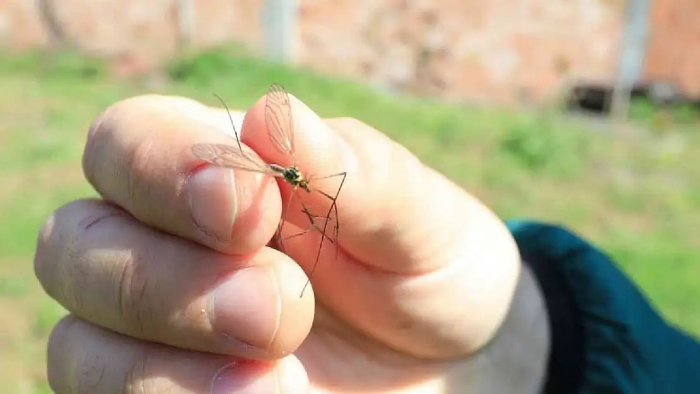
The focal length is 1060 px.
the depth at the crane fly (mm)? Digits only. 170
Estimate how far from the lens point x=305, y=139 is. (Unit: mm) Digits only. 172
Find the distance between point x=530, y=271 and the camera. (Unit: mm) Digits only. 245
